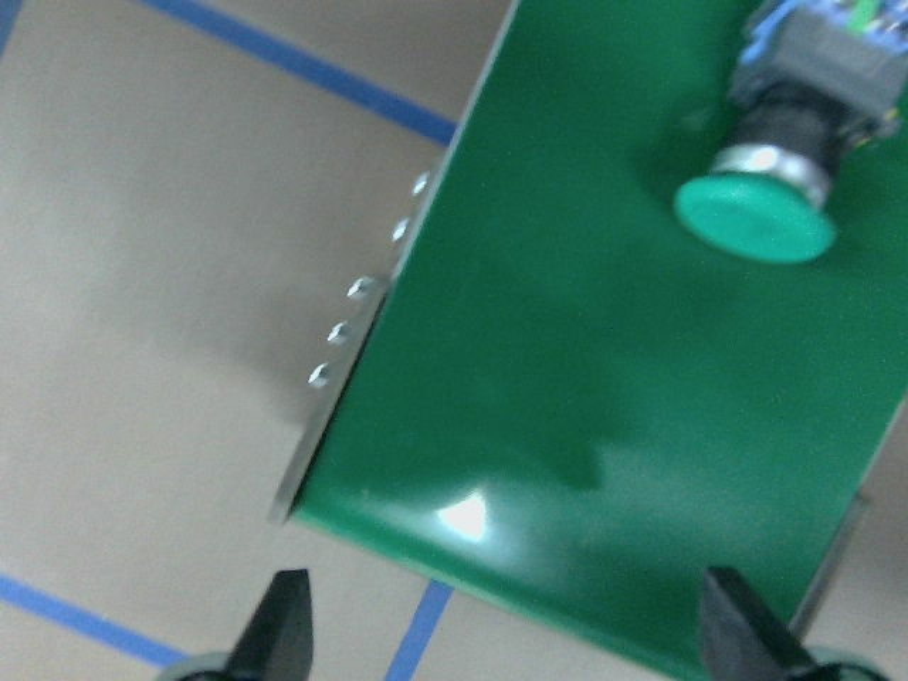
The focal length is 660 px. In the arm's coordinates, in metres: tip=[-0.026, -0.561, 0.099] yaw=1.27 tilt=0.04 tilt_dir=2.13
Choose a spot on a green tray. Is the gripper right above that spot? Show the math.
Green tray: pixel (598, 407)
Spot straight below the gripper: (498, 535)
Error right in the image ≈ 0.028 m
Error up in the image ≈ 0.037 m
Image right, in the arm's axes = (cos(yaw), sin(yaw)) = (cos(1.27), sin(1.27)) = (0.296, 0.955)
Image up, in the arm's axes = (-sin(yaw), cos(yaw)) = (-0.955, 0.296)
Move = error right × image right + error up × image up = 0.028 × (0.296, 0.955) + 0.037 × (-0.955, 0.296) = (-0.027, 0.038) m
New position = tip + move = (-0.026, -0.561) + (-0.027, 0.038) = (-0.053, -0.523) m
Distance to move = √((-0.027)² + 0.038²) = 0.047 m
Lined up (within 0.02 m)? 0.047 ≥ 0.02, so no
